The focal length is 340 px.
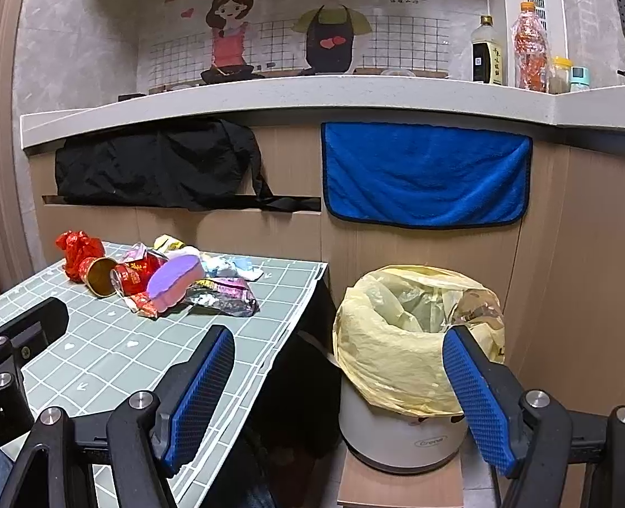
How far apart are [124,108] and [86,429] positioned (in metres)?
0.729

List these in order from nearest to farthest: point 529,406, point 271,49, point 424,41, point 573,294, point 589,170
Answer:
point 529,406
point 589,170
point 573,294
point 424,41
point 271,49

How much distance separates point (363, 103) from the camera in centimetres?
50.3

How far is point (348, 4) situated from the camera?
921mm

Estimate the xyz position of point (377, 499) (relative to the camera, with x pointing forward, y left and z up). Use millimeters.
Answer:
(449, -97, -406)

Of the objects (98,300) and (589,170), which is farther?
(98,300)

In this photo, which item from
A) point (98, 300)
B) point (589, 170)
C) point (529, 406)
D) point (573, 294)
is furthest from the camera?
point (98, 300)

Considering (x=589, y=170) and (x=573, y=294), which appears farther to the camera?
(x=573, y=294)

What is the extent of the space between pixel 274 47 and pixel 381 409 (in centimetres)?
113.8

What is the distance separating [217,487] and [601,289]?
512 mm

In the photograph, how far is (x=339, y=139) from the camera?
545 mm

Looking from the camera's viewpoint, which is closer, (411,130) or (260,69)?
(411,130)

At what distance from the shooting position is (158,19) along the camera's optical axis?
1.078 meters

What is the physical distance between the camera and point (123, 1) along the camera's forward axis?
961mm

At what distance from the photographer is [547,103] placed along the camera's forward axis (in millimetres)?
421

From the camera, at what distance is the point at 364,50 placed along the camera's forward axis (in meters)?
0.974

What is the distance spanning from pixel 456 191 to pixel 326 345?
39.3 centimetres

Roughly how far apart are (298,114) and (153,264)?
1.161 feet

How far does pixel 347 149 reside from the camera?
54.7 centimetres

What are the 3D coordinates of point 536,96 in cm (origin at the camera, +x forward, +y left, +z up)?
(42.3, -35.9, 25.3)

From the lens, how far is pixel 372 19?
92.5 cm

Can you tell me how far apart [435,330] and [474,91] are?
39.3 cm

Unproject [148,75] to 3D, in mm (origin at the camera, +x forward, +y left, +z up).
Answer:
(1182, 707, 735)
